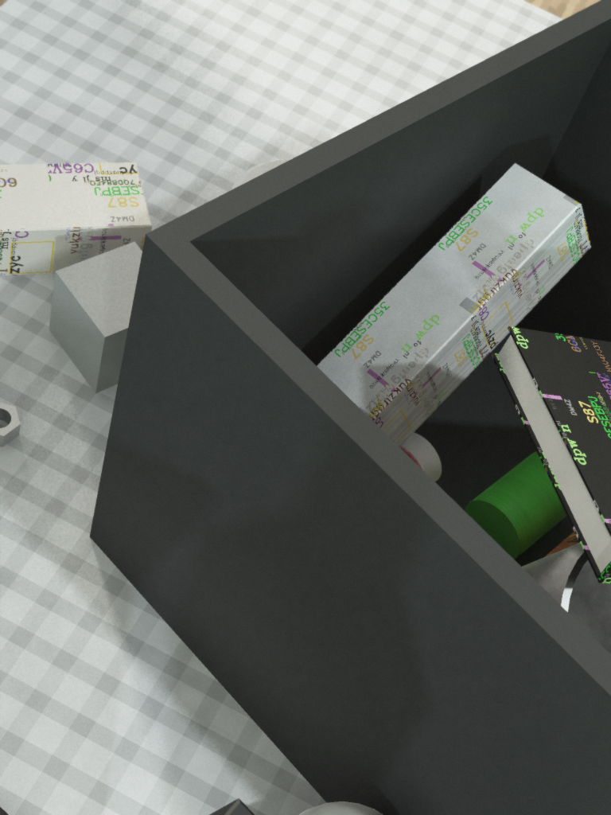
Which is nearer to the camera, would you say: the point at [211, 55] or the cube at [95, 312]?
Options: the cube at [95, 312] | the point at [211, 55]
the cube at [95, 312]
hey which is further back, the point at [557, 79] or the point at [192, 270]
Options: the point at [192, 270] | the point at [557, 79]
the point at [557, 79]
Which of the box at [458, 302] or the point at [422, 749] is the shorter distance from the camera?
Options: the box at [458, 302] | the point at [422, 749]
the point at [422, 749]
Guess how far the cylinder at [518, 507] is from the lens.
Options: 148 cm | 69 cm | 101 cm | 218 cm
69 cm
Is the point at [64, 738] out past 48 cm from the camera?
Options: No | Yes
Yes
What's the z-distance of the point at [74, 312] from the camera?
Options: 32 cm | 70 cm | 22 cm | 47 cm
70 cm
Please report the distance between the lens and the point at [106, 786].
Options: 60 cm | 12 cm | 35 cm | 20 cm
60 cm
